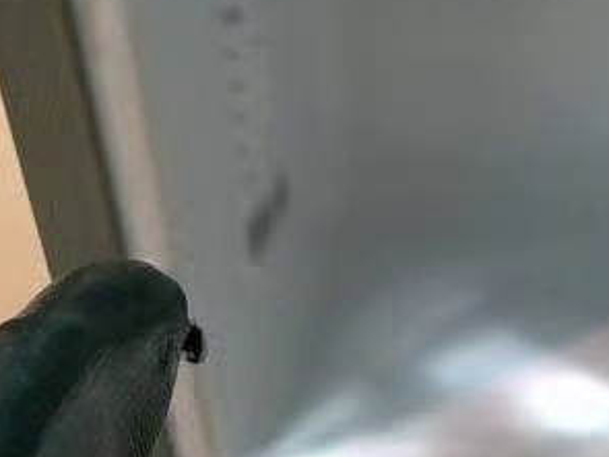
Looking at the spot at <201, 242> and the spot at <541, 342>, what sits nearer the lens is the spot at <201, 242>.
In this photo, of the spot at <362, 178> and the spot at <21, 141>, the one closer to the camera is the spot at <21, 141>.
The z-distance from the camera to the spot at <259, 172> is 0.29 m.
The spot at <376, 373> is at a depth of 0.30 m.
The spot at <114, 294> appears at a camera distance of 0.09 m.
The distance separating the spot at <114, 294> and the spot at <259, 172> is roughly 0.20 m.
